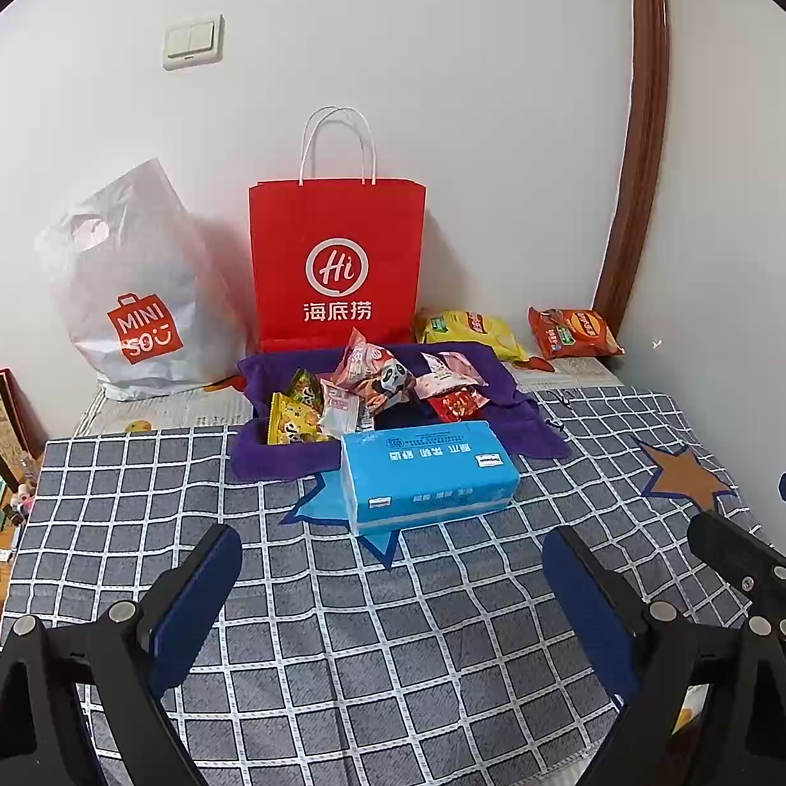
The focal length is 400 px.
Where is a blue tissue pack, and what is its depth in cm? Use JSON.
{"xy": [415, 476], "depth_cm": 34.1}
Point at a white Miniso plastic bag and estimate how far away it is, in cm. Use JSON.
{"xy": [140, 293], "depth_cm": 39.9}
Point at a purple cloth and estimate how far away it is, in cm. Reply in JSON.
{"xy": [511, 412], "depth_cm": 49.0}
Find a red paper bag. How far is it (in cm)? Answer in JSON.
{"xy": [336, 247], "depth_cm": 48.2}
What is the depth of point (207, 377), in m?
0.52
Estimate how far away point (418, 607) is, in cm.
29.8
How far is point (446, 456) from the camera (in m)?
0.36
